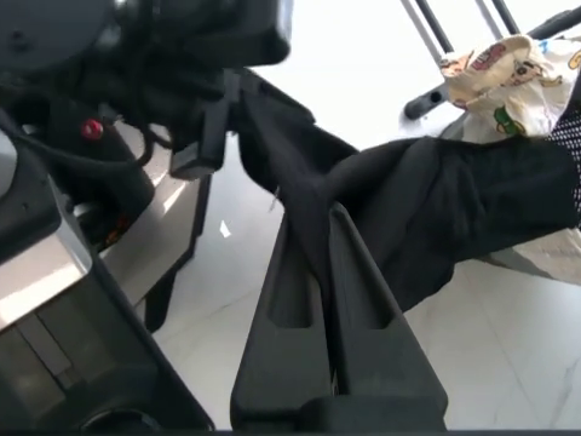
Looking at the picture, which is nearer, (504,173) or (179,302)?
(504,173)

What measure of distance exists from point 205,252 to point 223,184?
14.9 cm

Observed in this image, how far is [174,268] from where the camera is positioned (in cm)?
59.3

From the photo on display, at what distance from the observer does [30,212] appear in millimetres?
368

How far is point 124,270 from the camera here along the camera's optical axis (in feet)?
1.875

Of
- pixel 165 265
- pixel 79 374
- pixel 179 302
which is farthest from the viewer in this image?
pixel 179 302

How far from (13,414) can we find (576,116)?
3.158 ft

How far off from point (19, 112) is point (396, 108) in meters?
0.689

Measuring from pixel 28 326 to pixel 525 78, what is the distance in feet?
1.686

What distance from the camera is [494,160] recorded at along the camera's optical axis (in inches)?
15.52

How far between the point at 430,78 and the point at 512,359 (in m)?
0.660

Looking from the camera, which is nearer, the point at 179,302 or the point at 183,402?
the point at 183,402

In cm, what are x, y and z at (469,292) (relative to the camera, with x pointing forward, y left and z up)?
(88.1, -39.9, -16.6)

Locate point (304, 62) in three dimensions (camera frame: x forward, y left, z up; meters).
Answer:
(0.812, -0.029, 0.324)

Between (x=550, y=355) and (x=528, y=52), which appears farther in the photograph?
(x=550, y=355)

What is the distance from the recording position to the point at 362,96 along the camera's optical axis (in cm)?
82.8

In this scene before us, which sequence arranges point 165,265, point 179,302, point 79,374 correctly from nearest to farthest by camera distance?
1. point 79,374
2. point 165,265
3. point 179,302

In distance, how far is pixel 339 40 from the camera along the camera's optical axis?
0.815m

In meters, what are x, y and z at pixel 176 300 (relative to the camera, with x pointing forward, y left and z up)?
(0.825, 0.243, -0.176)

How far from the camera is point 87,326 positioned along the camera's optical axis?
0.356 meters

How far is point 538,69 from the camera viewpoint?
0.364 meters

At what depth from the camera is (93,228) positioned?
0.615m

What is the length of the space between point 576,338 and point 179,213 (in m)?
0.935
